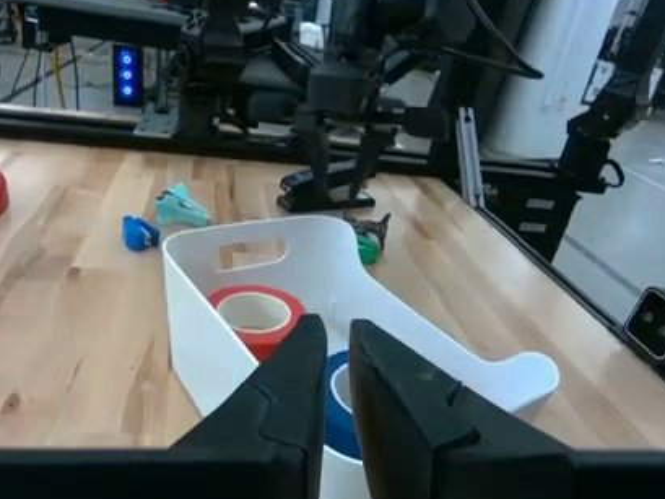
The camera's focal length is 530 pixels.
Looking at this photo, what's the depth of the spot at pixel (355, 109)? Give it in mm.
446 millimetres.
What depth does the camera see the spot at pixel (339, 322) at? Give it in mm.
391 millimetres.
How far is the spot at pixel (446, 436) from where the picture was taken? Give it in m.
0.062 metres.
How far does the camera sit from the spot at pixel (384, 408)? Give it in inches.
3.1 inches.
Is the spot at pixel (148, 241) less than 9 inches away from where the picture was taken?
No.
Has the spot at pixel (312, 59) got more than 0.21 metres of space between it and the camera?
Yes.
